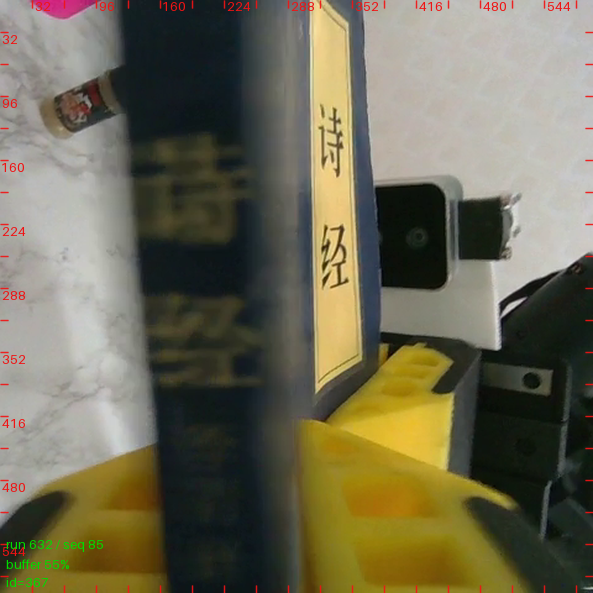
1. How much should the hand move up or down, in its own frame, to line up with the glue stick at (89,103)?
Up 0.8 centimetres
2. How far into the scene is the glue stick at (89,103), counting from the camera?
44.2 centimetres
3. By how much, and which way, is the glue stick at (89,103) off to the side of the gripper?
Left 16.8 centimetres
